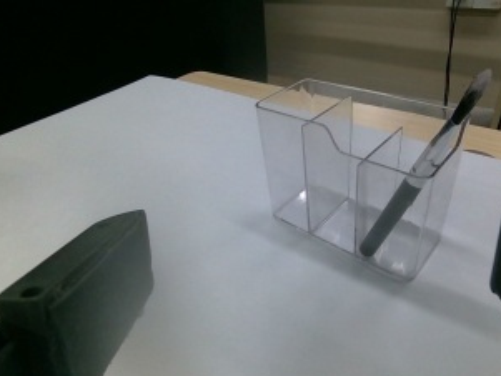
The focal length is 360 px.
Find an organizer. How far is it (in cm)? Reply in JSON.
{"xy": [340, 158], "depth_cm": 22.1}
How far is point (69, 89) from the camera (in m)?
0.850
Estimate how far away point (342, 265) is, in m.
0.260
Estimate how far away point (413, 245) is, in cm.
22.2
